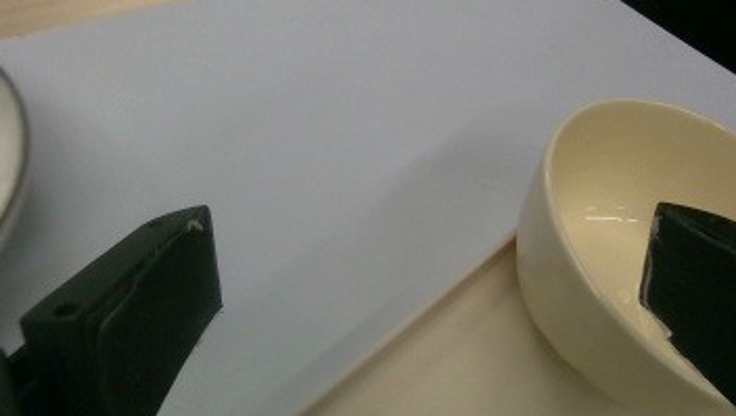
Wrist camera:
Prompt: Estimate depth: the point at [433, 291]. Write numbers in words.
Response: one hundred ninety millimetres

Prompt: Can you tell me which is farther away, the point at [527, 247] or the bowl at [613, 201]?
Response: the bowl at [613, 201]

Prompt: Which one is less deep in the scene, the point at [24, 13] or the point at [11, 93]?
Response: the point at [11, 93]

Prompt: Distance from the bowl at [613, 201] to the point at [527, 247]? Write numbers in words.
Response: eighty-one millimetres

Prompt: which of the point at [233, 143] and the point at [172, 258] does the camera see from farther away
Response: the point at [233, 143]

